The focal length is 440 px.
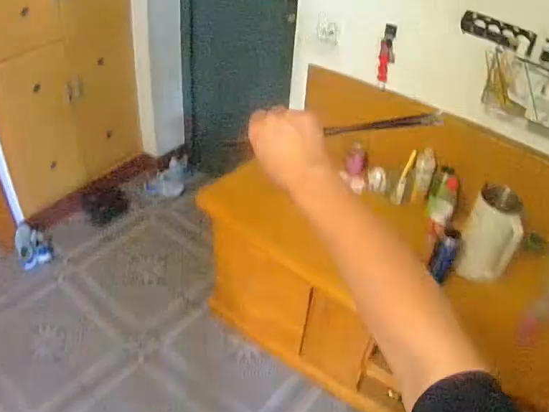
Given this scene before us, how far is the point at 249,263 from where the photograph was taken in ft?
5.184

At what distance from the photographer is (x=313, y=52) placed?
150.5 centimetres

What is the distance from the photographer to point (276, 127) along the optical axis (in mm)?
467

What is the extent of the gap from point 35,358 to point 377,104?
5.346ft

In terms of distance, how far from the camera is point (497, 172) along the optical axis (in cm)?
119.2

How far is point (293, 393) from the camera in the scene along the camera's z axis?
1561 mm

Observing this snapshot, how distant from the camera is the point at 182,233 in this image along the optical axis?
2.181m

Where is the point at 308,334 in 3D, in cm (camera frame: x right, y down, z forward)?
(12.3, 46.4, 154.4)

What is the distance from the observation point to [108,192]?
7.407ft

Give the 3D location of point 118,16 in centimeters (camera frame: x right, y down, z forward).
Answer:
(-76.0, -91.5, 191.9)

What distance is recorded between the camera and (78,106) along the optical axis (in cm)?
193.6

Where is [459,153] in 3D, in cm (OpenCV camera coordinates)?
(57.1, -15.8, 128.0)

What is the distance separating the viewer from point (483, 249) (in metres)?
1.108
